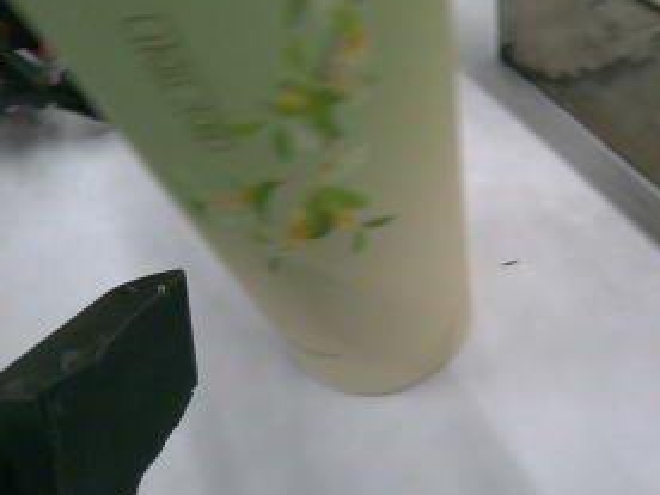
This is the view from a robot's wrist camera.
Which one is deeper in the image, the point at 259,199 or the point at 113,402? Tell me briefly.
The point at 259,199 lies farther out.
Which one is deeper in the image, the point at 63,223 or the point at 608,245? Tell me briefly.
The point at 63,223 lies farther out.
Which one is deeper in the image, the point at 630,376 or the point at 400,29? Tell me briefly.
The point at 630,376 lies farther out.
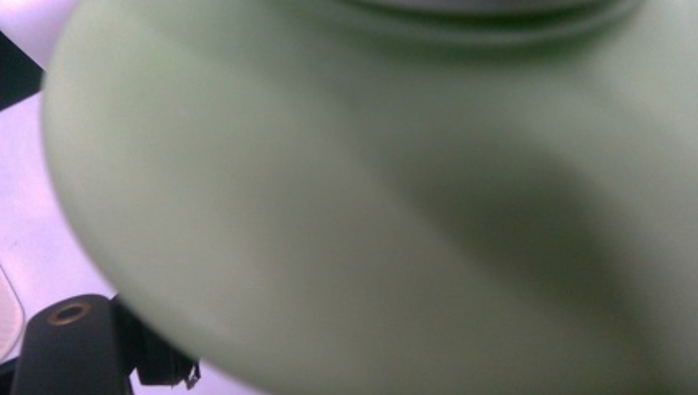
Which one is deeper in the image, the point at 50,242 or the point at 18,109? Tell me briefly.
The point at 18,109 lies farther out.
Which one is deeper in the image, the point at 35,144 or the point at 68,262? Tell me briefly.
The point at 35,144 lies farther out.
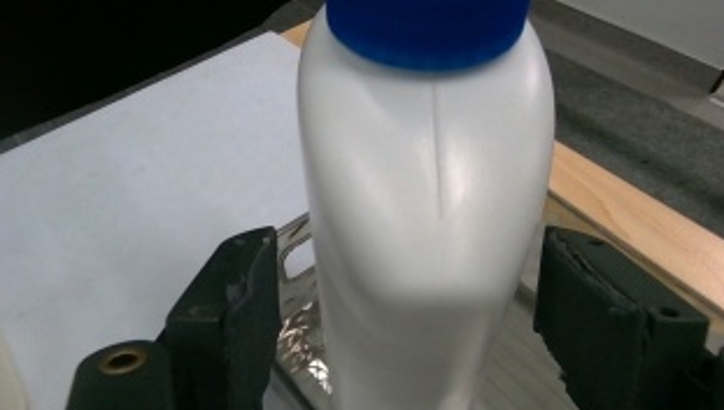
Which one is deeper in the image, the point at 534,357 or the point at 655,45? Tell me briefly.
The point at 655,45 lies farther out.
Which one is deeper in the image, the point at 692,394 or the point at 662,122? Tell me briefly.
The point at 662,122 lies farther out.
